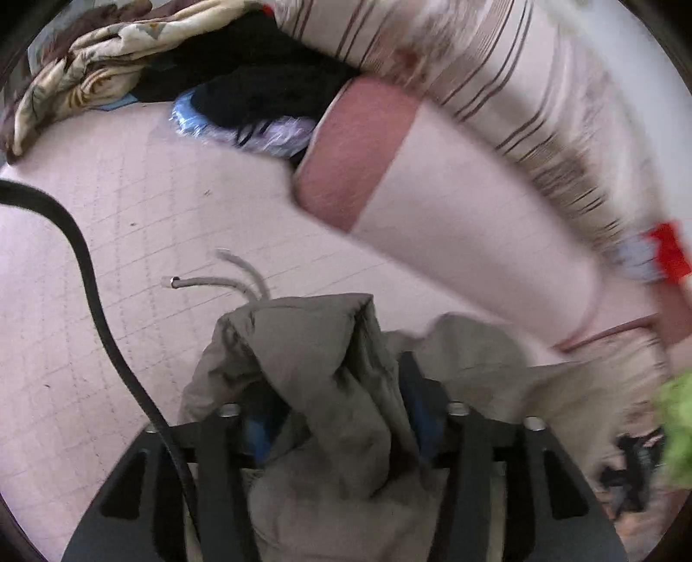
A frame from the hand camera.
**Tell me which of the surface at column 191, row 369 and the surface at column 293, row 159 is more distant from the lens.**
The surface at column 293, row 159

**Please tell me the depth of the surface at column 557, row 338 as seen from the camera. No need to be exact.**
49cm

**What is the distance between the camera and the surface at column 274, row 179? No need to be exact.**
36cm

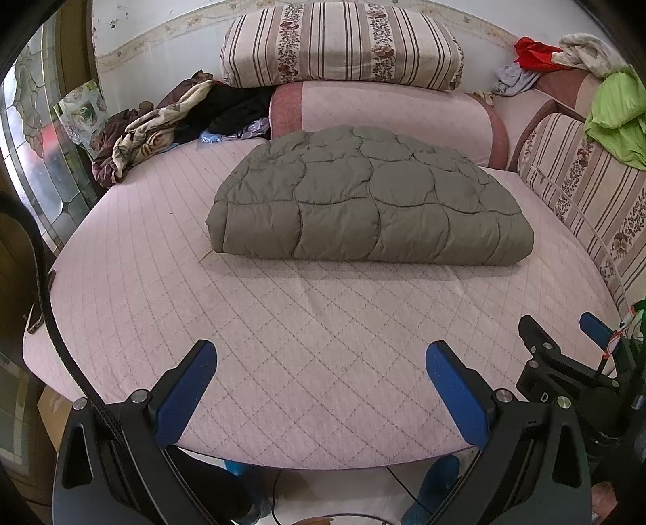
**Tell me which of the surface at column 381, row 221 and the surface at column 305, row 163 is more distant from the lens.**
The surface at column 305, row 163

**Please tell me the depth of the surface at column 185, row 90 as seen from the camera. No need to be exact.**
62cm

**What is the distance between the camera and the surface at column 473, row 192? No need to be exact.**
34cm

